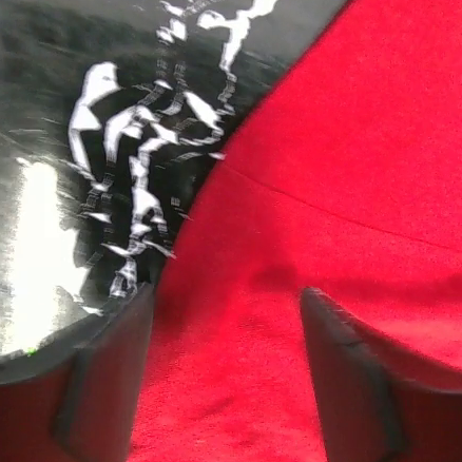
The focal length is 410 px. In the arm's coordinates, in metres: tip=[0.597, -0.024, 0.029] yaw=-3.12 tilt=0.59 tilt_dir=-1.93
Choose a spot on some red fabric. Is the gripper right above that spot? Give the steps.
Red fabric: pixel (395, 181)
Where the gripper would land: (220, 283)
Gap right in the image ~ 0.069 m
Gap up in the image ~ 0.039 m
Image right, in the arm's axes = (cos(yaw), sin(yaw)) = (cos(-3.12), sin(-3.12)) = (-1.000, -0.022)
Image up, in the arm's axes = (-sin(yaw), cos(yaw)) = (0.022, -1.000)
Move = gap right * image right + gap up * image up = 0.069 * (-1.000, -0.022) + 0.039 * (0.022, -1.000) = (-0.068, -0.041) m
Target = tip + move = (0.597, -0.024) + (-0.068, -0.041) = (0.529, -0.065) m
Length of the move = sqrt((-0.068)**2 + (-0.041)**2) = 0.079 m
Lined up (within 0.02 m)? 0.079 >= 0.02, so no
